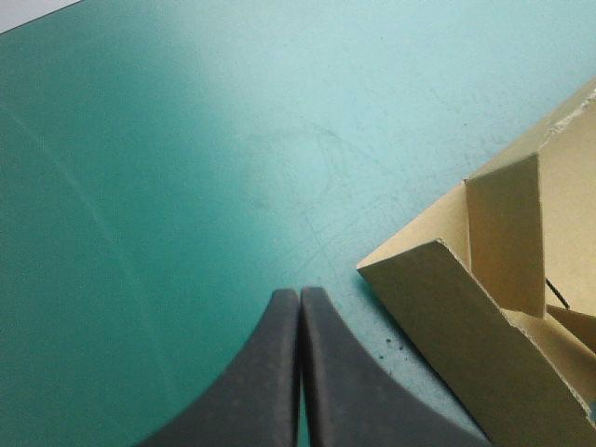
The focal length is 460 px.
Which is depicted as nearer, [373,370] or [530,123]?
[373,370]

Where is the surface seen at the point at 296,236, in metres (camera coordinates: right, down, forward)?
(0.002, 0.029, 0.371)

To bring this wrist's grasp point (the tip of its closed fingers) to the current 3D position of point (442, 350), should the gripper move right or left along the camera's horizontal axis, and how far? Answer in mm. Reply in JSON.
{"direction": "right", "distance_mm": 101}

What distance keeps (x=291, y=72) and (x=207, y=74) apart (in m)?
0.075

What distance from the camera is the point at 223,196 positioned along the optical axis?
383 millimetres

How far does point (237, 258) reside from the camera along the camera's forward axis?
0.368 m

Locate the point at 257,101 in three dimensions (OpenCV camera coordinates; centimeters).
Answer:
(-3.2, -8.7, 40.4)

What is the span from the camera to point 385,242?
0.364m

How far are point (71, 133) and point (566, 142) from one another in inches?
16.41

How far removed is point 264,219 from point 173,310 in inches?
3.96

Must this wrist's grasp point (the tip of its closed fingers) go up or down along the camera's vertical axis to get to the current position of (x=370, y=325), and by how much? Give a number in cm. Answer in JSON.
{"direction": "down", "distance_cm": 6.4}

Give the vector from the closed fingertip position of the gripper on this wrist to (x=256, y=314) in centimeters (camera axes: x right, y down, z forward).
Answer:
(-3.1, 5.7, 23.6)

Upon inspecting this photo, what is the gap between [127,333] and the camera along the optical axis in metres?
0.357

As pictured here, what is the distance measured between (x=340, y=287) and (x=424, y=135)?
0.479ft

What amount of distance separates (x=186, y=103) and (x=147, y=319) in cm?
18.6

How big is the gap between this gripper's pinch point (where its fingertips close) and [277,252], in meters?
0.249

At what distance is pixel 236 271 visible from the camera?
0.366m

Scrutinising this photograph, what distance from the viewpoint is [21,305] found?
0.367 meters

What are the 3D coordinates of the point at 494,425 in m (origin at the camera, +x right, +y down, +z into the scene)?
(0.137, 0.154, 0.318)

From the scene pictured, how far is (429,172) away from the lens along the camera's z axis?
0.380 m

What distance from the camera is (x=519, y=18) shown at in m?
0.414

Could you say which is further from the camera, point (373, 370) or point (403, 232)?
point (403, 232)

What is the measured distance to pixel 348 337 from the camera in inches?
3.56

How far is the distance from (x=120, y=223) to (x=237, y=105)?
14.0 centimetres

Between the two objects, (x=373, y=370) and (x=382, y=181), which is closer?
(x=373, y=370)
